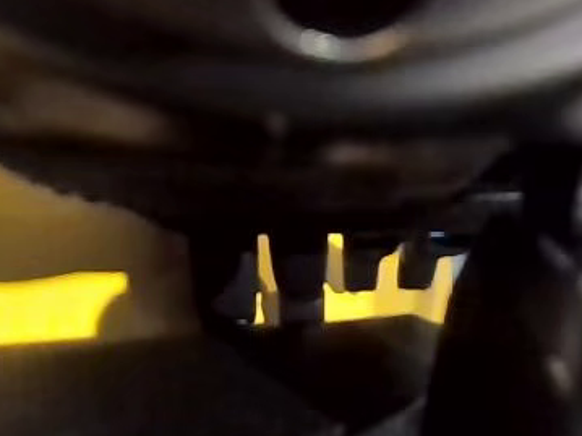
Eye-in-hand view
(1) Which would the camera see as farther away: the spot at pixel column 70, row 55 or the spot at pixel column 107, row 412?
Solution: The spot at pixel column 107, row 412
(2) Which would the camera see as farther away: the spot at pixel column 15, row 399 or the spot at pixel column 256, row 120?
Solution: The spot at pixel column 15, row 399
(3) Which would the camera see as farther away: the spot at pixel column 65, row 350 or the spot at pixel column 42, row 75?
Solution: The spot at pixel column 65, row 350
